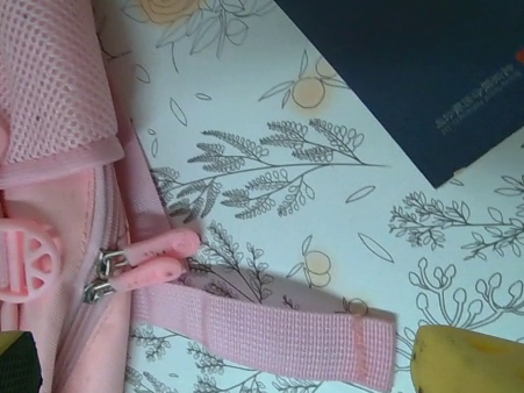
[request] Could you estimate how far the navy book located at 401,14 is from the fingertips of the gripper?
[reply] 9.9 centimetres
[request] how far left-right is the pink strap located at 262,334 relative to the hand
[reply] Right 1.6 centimetres
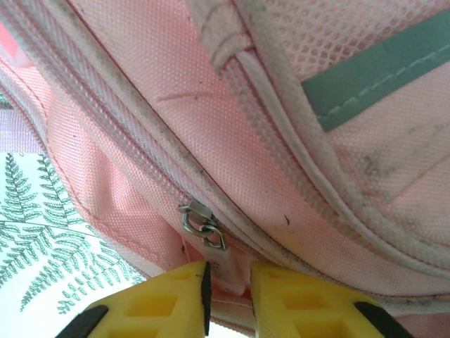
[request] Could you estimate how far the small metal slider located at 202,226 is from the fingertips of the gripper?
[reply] 2.5 centimetres
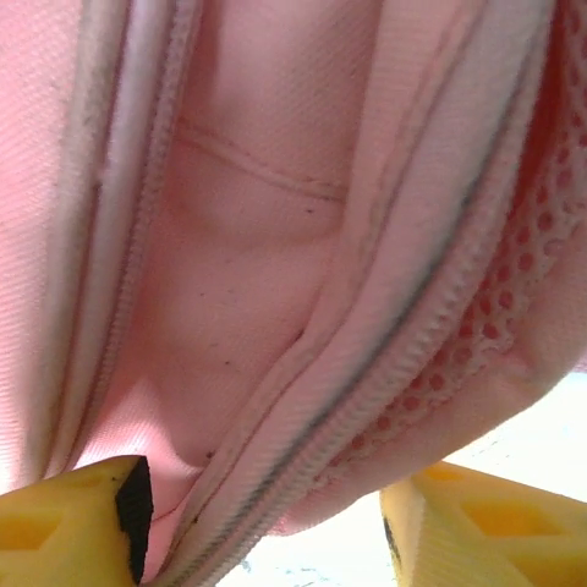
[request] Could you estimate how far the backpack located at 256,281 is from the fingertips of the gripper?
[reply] 3.9 centimetres
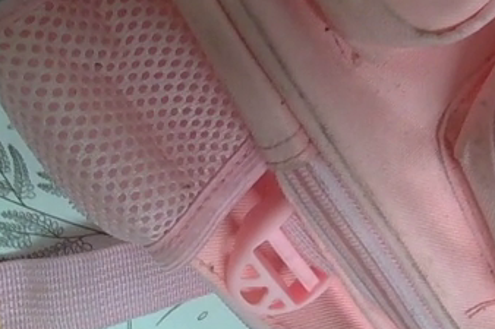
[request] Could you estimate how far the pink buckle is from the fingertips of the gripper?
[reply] 6.9 centimetres
